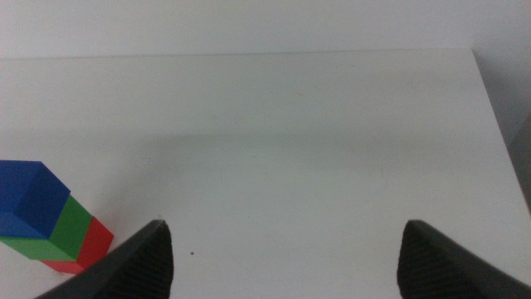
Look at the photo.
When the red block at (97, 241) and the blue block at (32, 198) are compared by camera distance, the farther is the red block.
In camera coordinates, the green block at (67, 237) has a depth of 0.35m.
